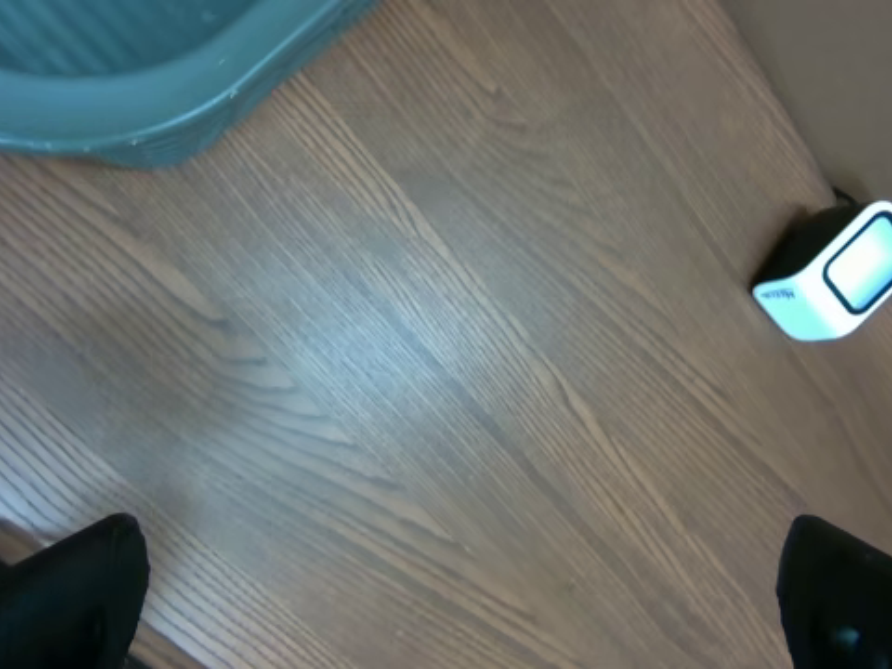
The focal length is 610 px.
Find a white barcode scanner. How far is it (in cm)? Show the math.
Location: (844, 259)
Opposite edges: (798, 225), (875, 307)
Size in pixels = √((875 - 798)² + (307 - 225)²) = 112 px
Real size ≈ 10.7 cm
Distance from the camera = focal length × real size / size in pixels = 610 × 10.7 / 112 = 58.3 cm
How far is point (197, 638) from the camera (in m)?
0.42
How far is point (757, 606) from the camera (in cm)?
62.3
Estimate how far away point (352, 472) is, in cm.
46.0
